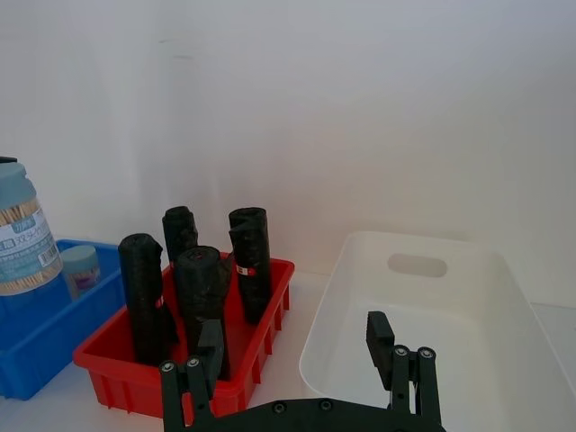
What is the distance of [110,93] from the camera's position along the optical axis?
605mm

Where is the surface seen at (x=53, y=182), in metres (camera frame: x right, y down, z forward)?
(-0.472, -0.069, 0.711)

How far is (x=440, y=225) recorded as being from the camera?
53.1cm

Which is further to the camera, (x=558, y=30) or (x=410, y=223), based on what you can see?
(x=410, y=223)

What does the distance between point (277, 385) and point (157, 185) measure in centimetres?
41.8

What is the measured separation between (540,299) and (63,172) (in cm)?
86.7

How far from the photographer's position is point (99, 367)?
33.7cm

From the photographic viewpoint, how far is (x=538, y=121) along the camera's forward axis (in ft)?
1.470

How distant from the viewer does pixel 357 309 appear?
1.683 feet

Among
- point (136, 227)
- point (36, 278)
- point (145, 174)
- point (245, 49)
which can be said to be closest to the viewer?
point (36, 278)

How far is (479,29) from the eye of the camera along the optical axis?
1.414 ft

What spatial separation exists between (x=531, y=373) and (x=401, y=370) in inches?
10.67

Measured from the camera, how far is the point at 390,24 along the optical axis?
0.456 m

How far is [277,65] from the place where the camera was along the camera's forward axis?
20.24 inches

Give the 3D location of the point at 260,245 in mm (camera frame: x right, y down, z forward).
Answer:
(-33, 36, 443)

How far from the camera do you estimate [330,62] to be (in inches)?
19.39

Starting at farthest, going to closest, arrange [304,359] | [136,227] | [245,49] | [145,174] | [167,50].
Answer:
[136,227], [145,174], [167,50], [245,49], [304,359]

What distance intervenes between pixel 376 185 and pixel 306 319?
224mm

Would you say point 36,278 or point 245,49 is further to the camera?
point 245,49

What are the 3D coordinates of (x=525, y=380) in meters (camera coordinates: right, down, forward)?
(0.222, 0.152, 0.326)

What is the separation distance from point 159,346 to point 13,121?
1.888ft

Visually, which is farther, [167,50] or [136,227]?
[136,227]

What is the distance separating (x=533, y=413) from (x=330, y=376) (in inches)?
7.50
